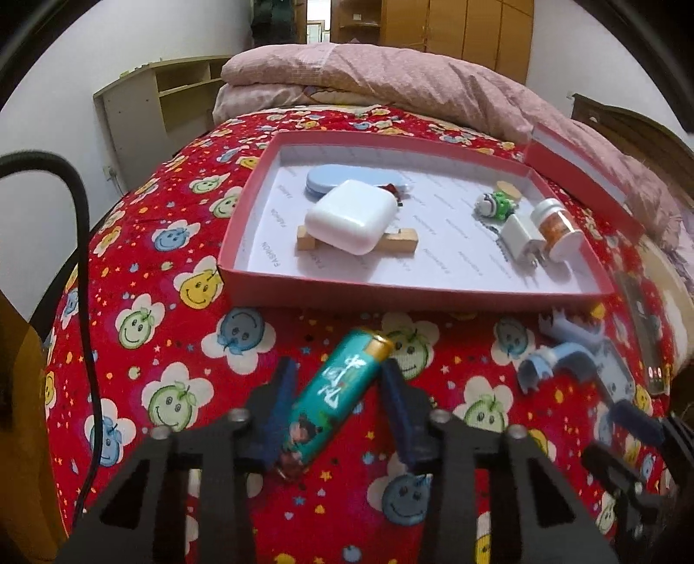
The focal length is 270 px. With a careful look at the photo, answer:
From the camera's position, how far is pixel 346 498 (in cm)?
9.2

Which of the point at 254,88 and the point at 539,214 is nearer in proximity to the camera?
the point at 539,214

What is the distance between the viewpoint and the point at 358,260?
6.37 inches

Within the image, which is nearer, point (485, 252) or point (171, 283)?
point (171, 283)

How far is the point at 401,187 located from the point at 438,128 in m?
0.342

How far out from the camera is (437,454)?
2.52 inches

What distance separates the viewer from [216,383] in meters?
0.120

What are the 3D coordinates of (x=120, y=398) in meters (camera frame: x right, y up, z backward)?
(-0.121, -0.057, -0.104)

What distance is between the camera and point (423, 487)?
0.093m

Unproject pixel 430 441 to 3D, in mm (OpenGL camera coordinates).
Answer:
(29, -44, -68)

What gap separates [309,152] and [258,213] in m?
0.094

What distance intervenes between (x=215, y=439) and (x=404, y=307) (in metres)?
0.106

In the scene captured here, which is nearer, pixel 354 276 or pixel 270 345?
pixel 270 345

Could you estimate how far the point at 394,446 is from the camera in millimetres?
106

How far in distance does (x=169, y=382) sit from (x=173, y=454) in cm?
7.1

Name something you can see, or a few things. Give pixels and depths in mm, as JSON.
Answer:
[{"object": "teal tube", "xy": [334, 396], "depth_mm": 106}]

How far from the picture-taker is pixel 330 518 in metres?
0.086

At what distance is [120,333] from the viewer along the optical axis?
126 millimetres
